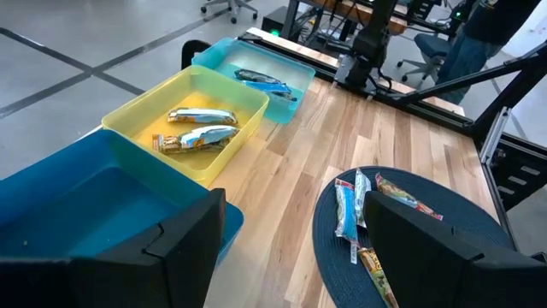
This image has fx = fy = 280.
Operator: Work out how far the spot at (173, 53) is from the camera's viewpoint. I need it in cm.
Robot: 242.1
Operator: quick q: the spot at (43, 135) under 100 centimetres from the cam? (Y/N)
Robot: N
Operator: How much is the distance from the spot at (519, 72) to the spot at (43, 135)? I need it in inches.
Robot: 81.1
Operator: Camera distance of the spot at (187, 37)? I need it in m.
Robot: 2.699
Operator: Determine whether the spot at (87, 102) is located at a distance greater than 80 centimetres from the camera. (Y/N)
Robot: Y
